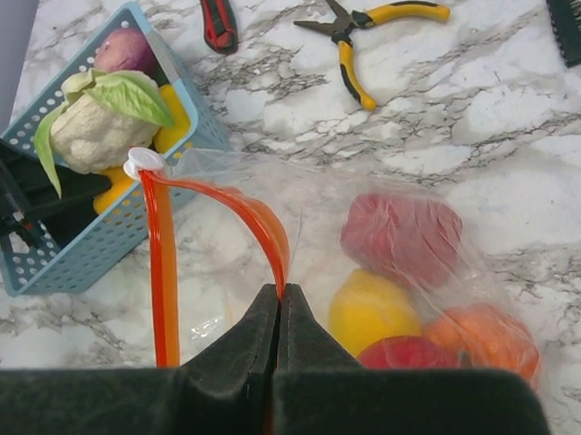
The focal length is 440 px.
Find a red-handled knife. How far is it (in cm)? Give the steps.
Location: (221, 24)
Endpoints: (203, 13), (231, 8)
Span in the image = sqrt((231 - 203)**2 + (13 - 8)**2) = 28 px
Actual span ~ 3.4 cm
Depth = focal length * actual span / span in the image = 440 * 3.4 / 28 = 53.4 cm
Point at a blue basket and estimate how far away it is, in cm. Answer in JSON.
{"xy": [48, 269], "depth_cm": 44.8}
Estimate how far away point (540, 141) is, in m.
0.347
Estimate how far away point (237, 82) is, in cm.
49.5
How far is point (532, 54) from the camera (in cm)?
36.1
